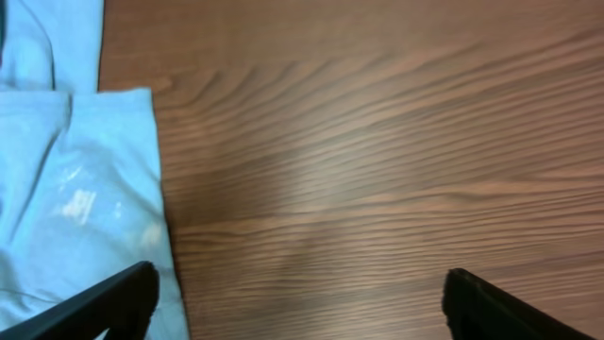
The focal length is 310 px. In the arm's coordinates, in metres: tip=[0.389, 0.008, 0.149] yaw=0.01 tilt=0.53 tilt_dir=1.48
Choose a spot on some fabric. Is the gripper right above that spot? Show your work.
Fabric: at (82, 222)
Where the gripper would land: (290, 226)
Offset right in the image ≈ -0.151 m
Offset up in the image ≈ 0.004 m
Image right, in the arm's axes = (cos(yaw), sin(yaw)) = (cos(0.01), sin(0.01)) = (1.000, 0.010)
Image up, in the arm's axes = (-sin(yaw), cos(yaw)) = (-0.010, 1.000)
Move = offset right × image right + offset up × image up = -0.151 × (1.000, 0.010) + 0.004 × (-0.010, 1.000) = (-0.151, 0.002) m
Target = tip + move = (0.389, 0.008) + (-0.151, 0.002) = (0.238, 0.010) m
Length of the move = √((-0.151)² + 0.002²) = 0.151 m
Lined up (within 0.02 m)? 0.151 ≥ 0.02, so no
